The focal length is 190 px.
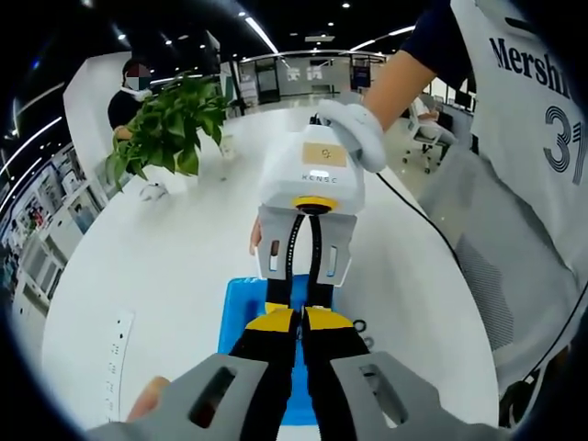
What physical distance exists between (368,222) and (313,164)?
274 mm

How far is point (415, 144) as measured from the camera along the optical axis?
2540 millimetres

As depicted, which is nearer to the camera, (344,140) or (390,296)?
(344,140)

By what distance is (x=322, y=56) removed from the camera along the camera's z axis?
433.1 centimetres

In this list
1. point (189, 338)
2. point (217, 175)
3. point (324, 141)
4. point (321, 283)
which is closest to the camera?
point (324, 141)

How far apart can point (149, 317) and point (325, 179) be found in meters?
0.346

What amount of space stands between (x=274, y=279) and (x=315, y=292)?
1.49 inches

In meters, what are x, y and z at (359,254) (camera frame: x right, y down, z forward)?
(0.100, 0.053, 0.296)

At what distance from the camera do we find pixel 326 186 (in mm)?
105

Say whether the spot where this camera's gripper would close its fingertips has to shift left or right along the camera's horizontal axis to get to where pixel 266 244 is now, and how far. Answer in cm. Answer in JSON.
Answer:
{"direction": "left", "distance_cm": 3.0}

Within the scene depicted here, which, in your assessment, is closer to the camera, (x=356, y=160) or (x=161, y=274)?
(x=356, y=160)

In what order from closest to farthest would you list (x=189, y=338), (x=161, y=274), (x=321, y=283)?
(x=321, y=283) → (x=189, y=338) → (x=161, y=274)

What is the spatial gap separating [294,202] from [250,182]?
419 mm

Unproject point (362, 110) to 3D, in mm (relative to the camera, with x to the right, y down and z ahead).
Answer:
(44, -74, 110)

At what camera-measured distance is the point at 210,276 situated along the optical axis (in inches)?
11.40

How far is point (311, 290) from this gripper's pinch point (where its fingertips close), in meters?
0.046

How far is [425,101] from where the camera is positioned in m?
3.434

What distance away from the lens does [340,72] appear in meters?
4.616

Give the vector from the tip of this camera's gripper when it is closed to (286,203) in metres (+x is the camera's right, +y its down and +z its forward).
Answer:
(-0.011, -0.069, 0.006)

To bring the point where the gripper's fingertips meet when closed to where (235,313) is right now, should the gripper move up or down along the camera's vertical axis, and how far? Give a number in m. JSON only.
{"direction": "down", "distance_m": 0.055}

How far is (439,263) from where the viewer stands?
0.834 feet

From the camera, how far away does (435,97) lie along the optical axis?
311.9cm

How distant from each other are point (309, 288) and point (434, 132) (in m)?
2.279

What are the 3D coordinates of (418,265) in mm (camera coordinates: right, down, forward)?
(193, 72, 260)

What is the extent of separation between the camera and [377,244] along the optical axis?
0.305 meters

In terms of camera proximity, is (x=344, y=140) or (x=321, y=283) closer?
(x=344, y=140)

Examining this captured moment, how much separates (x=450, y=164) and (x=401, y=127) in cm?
401.5
